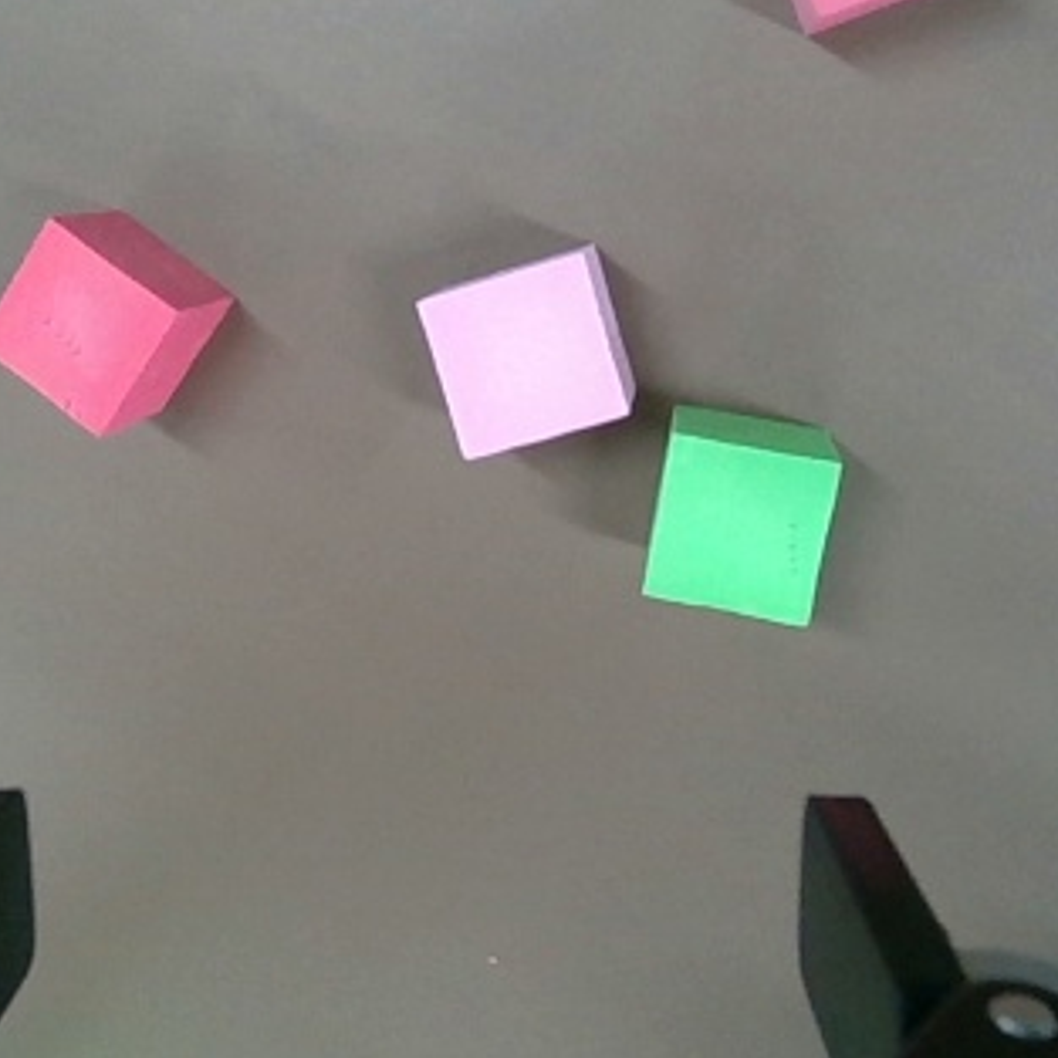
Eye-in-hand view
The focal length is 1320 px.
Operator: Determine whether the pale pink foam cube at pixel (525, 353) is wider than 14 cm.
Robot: No.
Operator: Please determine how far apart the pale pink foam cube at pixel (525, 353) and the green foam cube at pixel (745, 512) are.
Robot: 9.5 cm.
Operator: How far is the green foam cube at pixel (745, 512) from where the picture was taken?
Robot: 46.2 cm.
